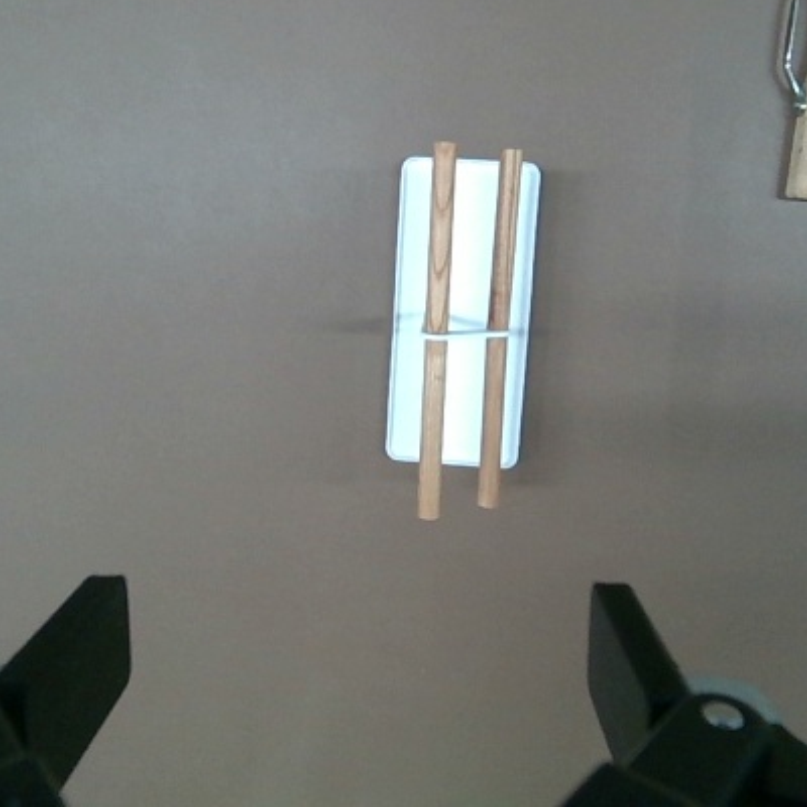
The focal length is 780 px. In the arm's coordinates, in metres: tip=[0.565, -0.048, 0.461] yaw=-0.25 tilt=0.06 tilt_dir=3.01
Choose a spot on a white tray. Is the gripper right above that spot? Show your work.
White tray: at (477, 176)
Where the gripper would land: (426, 377)
Gap right in the image: about 0.035 m
Gap up in the image: about 0.131 m
Image right, in the arm's axes = (cos(yaw), sin(yaw)) = (cos(-0.25), sin(-0.25)) = (0.969, -0.247)
Image up, in the arm's axes = (-sin(yaw), cos(yaw)) = (0.247, 0.969)
Move = gap right * image right + gap up * image up = 0.035 * (0.969, -0.247) + 0.131 * (0.247, 0.969) = (0.066, 0.118) m
Goal = tip + move = (0.565, -0.048) + (0.066, 0.118) = (0.631, 0.070) m
Length of the move = sqrt(0.066^2 + 0.118^2) = 0.135 m
Lined up (within 0.02 m)? 0.135 >= 0.02, so no
